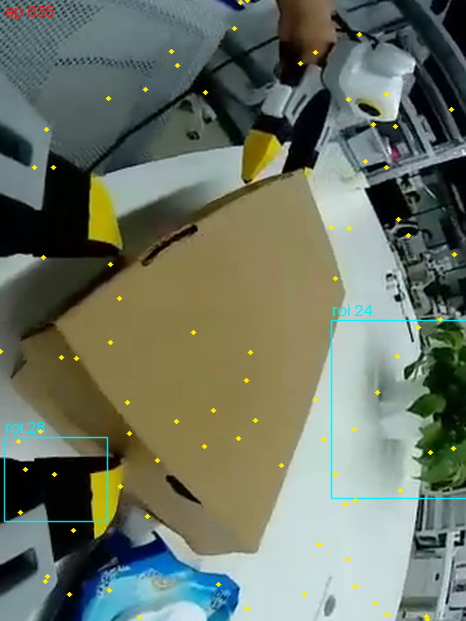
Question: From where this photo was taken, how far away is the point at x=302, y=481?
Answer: Close to 33.8cm.

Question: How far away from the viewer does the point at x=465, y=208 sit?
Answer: The depth is 502.0cm.

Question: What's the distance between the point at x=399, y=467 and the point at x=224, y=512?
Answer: About 79.6cm.

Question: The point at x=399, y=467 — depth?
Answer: 68.1cm.

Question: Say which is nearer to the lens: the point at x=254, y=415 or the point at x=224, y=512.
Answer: That's the point at x=224, y=512.

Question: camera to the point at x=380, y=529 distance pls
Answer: Depth: 49.6cm.

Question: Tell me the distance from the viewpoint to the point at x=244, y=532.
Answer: The point at x=244, y=532 sits about 12.2cm away.

